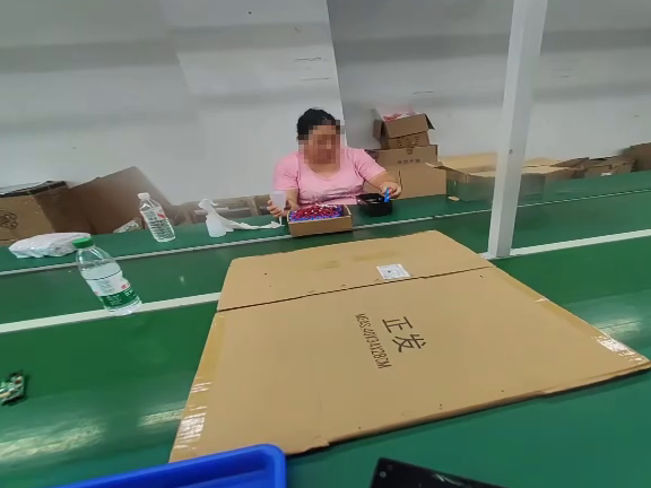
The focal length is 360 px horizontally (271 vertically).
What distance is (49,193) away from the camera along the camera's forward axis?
126.27 inches

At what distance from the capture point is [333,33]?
7.432 ft

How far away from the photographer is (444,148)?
303.0cm

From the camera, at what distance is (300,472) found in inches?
15.39

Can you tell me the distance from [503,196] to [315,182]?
950 millimetres

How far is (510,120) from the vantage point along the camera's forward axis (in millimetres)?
673

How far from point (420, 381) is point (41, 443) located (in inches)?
20.40

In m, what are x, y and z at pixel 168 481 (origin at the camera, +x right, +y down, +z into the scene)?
(-0.159, 0.324, 0.380)

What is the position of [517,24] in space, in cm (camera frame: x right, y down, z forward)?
(34.3, -51.7, 60.1)

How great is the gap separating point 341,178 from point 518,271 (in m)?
1.01

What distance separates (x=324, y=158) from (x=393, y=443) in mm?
1340

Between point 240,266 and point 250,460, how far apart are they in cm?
62.6

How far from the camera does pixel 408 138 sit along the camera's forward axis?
291.6 cm

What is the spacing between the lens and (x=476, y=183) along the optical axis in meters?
1.40

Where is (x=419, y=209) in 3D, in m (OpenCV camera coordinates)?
(0.383, -0.185, 1.393)

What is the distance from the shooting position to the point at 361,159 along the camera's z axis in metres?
1.58

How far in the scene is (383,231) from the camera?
48.92 inches
